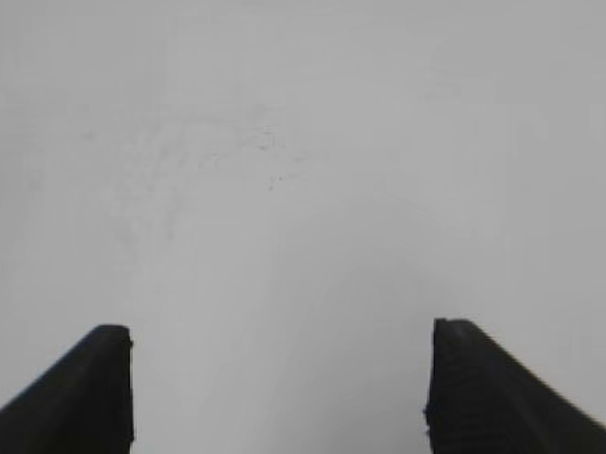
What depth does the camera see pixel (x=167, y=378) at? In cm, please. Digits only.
36.3
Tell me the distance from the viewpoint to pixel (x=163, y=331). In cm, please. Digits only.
38.0
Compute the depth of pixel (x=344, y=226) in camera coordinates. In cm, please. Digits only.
41.9
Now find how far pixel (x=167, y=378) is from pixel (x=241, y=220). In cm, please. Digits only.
11.2
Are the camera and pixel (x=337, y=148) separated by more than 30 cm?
yep
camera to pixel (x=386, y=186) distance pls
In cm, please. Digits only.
43.7
